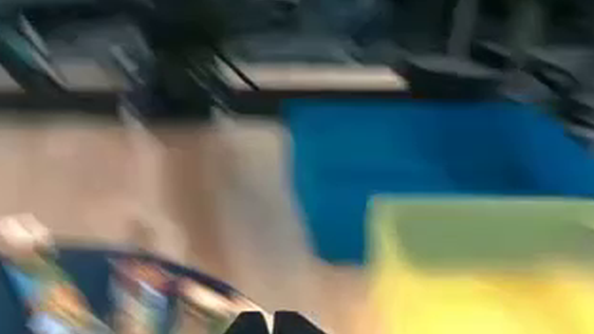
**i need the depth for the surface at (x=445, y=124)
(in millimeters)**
~652 millimeters

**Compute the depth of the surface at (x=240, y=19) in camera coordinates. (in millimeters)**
~528 millimeters

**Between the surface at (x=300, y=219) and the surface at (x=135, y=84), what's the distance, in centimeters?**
~29.9 centimeters

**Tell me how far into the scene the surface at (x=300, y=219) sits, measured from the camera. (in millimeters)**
~551 millimeters

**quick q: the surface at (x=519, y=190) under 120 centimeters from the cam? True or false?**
true

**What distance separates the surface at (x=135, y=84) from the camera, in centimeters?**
~72.4 centimeters

